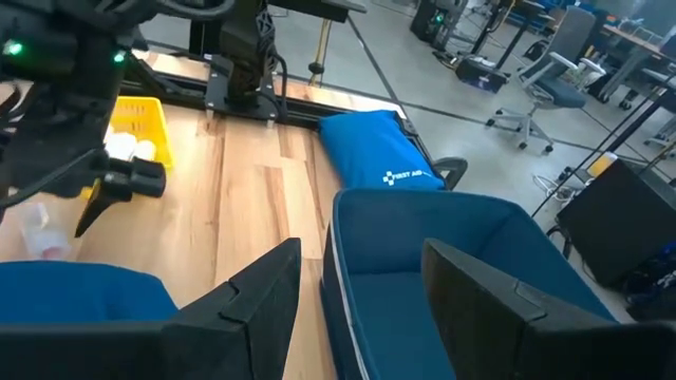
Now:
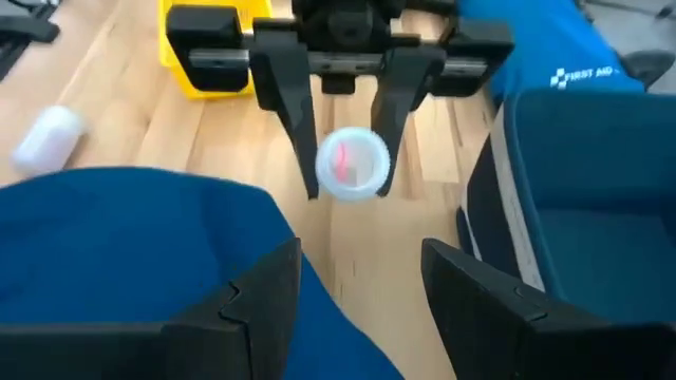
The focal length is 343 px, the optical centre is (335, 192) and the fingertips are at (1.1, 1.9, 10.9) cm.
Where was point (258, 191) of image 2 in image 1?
[147, 274]
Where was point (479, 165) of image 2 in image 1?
[326, 244]
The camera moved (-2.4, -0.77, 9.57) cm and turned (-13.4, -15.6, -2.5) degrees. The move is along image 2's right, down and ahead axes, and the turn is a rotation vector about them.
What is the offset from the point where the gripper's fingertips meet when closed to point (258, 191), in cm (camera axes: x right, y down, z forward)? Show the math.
In image 1: (147, 274)
Lens distortion: small
With the camera's turn undone = (147, 274) rotated by (13.4, 15.6, 2.5) degrees = (257, 183)
Disparity in y = 183 - 191 = -8 px, too small to triangulate
Depth ≈ 25.9 cm
Right of the camera = (x - centre x) * depth / focal length = (258 - 335) * 25.9 / 343 = -5.8 cm
Down from the camera = (y - centre y) * depth / focal length = (191 - 192) * 25.9 / 343 = -0.1 cm
From the fingertips = (right, down, depth) - fingertips = (-5.8, -0.1, 25.9) - (1.1, 1.9, 10.9) = (-6.9, -2.0, 15.0) cm
Is that point where the fingertips would close? no
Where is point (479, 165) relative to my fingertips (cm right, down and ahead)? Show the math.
In image 1: (326, 244)
Lens distortion: small
With the camera's turn undone = (326, 244) rotated by (13.4, 15.6, 2.5) degrees = (421, 165)
Disparity in x = 421 - 479 = -58 px
Pixels from centre = 421 - 335 = 86 px
Depth = (focal length * move right - pixels from centre * move ahead) / disparity = (343 * (-2.4) - 86 * 9.57) / (-58) = (-823.2 - 823.02) / (-58) = -1646.22 / (-58) = 28.4 cm
Right of the camera = (x - centre x) * depth / focal length = (479 - 335) * 28.4 / 343 = 11.9 cm
Down from the camera = (y - centre y) * depth / focal length = (165 - 192) * 28.4 / 343 = -2.2 cm
From the fingertips = (right, down, depth) - fingertips = (11.9, -2.2, 28.4) - (1.1, 1.9, 10.9) = (10.8, -4.1, 17.5) cm
Is that point where the fingertips would close? no
